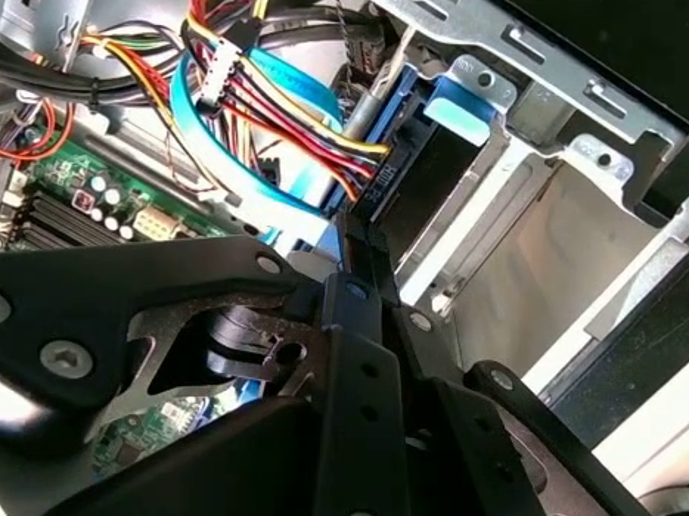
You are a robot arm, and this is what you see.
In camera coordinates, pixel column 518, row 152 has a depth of 155mm.
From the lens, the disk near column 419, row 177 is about 161mm away.
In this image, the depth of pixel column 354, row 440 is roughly 77mm.
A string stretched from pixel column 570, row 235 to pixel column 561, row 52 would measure 121mm.
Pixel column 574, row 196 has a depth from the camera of 255mm.
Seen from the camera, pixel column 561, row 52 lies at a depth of 131mm.
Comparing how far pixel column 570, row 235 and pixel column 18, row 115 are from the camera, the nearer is pixel column 570, row 235.
